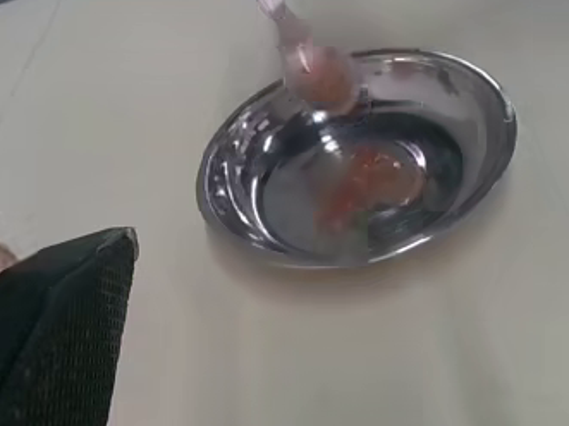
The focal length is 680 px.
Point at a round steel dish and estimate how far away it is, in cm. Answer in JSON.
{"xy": [434, 115], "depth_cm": 31.2}
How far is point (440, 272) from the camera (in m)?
0.256
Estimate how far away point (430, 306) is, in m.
0.246
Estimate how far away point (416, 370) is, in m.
0.229
